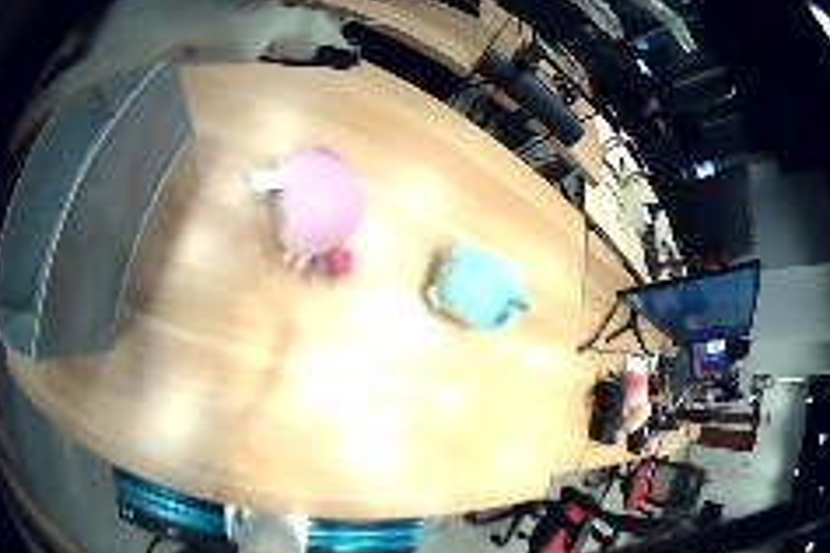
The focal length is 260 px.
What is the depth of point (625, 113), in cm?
206.4
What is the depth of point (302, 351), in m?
0.305
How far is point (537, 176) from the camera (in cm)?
58.3
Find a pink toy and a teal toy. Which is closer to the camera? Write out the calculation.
Pink toy: at (313, 197), depth ≈ 23.8 cm
Teal toy: at (481, 281), depth ≈ 35.5 cm
Comparison: 23.8 < 35.5
Closer to the camera: pink toy
